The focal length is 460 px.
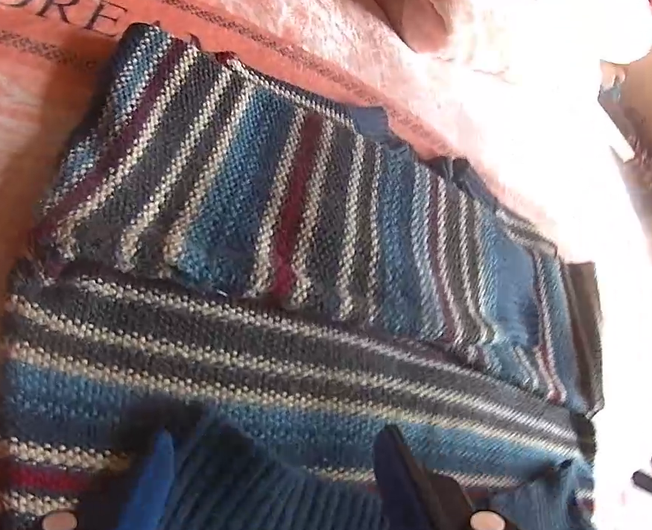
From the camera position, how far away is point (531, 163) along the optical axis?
61.3 cm

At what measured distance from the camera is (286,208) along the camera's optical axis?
0.879 feet

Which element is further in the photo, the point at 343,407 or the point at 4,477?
the point at 343,407

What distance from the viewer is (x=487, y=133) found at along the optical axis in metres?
0.554

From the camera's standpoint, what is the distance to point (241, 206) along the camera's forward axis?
0.252 metres

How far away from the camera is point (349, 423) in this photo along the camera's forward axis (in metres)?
0.241

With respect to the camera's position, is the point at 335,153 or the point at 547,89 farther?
the point at 547,89

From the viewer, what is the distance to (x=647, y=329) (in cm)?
73.3

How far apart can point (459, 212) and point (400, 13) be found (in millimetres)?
321

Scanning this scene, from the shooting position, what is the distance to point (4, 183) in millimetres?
195

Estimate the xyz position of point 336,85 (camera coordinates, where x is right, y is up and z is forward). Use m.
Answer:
(0.012, 0.161, 0.387)

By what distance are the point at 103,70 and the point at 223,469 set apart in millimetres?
256

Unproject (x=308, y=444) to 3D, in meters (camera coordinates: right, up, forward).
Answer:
(-0.008, -0.093, 0.225)

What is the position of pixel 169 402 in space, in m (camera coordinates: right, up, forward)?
(-0.071, -0.062, 0.193)

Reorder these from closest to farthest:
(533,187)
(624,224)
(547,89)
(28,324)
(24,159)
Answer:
(28,324) → (24,159) → (533,187) → (547,89) → (624,224)

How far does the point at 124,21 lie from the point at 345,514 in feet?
1.174

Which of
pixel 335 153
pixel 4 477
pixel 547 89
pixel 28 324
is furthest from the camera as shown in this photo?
pixel 547 89

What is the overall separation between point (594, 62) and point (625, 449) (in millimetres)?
692

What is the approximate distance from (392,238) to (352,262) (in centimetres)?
4.4

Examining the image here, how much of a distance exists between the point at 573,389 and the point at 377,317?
271mm

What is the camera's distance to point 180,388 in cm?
19.9

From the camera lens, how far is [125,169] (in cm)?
21.5

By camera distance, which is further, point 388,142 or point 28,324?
point 388,142
